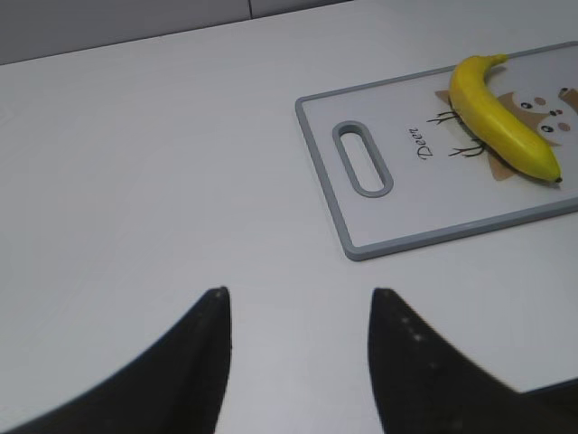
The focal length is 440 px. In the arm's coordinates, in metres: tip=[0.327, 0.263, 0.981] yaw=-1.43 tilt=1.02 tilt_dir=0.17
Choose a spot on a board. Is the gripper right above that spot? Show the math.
Board: at (397, 218)
Going straight down, the gripper lands: below the picture
Gap right in the picture ≈ 0.084 m
Gap up in the picture ≈ 0.190 m
Picture right, in the arm's axes = (cos(yaw), sin(yaw)) = (cos(-1.43), sin(-1.43)) = (0.140, -0.990)
Picture up, in the arm's axes = (-sin(yaw), cos(yaw)) = (0.990, 0.140)
Move = gap right * picture right + gap up * picture up = 0.084 * (0.140, -0.990) + 0.190 * (0.990, 0.140) = (0.200, -0.057) m
New position = tip + move = (0.327, 0.263) + (0.200, -0.057) = (0.527, 0.206) m
Distance to move = sqrt(0.200^2 + (-0.057)^2) = 0.208 m
Lined up (within 0.02 m)? 0.208 >= 0.02, so no
